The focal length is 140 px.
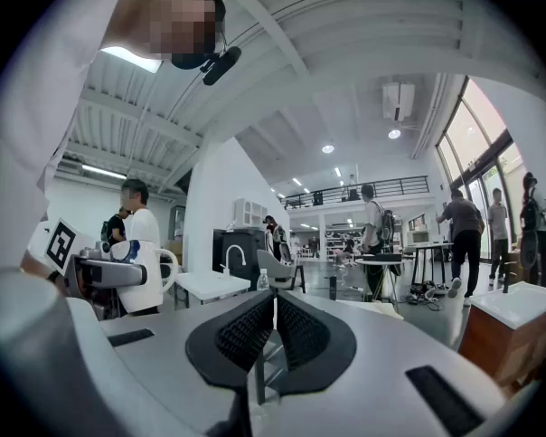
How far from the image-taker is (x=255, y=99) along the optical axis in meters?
1.263

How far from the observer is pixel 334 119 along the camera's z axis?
14.852 feet

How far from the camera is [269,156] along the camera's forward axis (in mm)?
6724

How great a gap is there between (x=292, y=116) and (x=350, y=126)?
8.016 ft

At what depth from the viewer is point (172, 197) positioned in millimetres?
3746

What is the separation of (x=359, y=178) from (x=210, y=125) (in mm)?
6424

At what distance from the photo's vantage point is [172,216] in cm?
286.0

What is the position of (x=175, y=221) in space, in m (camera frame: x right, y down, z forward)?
(-2.202, 0.050, 2.741)

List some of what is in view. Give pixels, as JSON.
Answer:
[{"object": "mug", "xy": [146, 299]}]

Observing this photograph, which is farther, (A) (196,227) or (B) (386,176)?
(B) (386,176)

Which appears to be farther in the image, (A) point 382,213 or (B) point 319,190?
(B) point 319,190

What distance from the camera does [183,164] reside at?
230.5 cm

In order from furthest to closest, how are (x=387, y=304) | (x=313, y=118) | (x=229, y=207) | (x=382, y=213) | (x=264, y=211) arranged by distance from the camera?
(x=313, y=118), (x=264, y=211), (x=229, y=207), (x=382, y=213), (x=387, y=304)

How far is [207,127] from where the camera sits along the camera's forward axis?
1.827m

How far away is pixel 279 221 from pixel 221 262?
2.962 metres

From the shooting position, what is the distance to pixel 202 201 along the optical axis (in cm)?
164.3

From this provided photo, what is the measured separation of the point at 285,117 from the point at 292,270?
5.614 metres

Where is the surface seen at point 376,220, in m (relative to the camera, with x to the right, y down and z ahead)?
(1.317, 0.016, 1.490)
